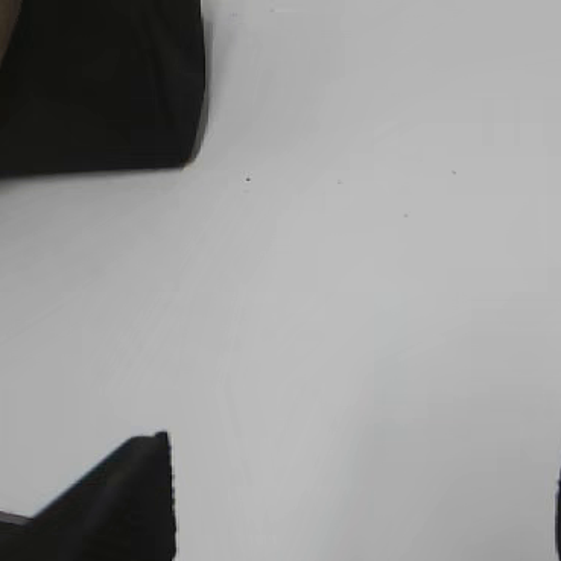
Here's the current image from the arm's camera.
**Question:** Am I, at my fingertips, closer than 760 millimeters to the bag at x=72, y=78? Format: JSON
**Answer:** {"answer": true}

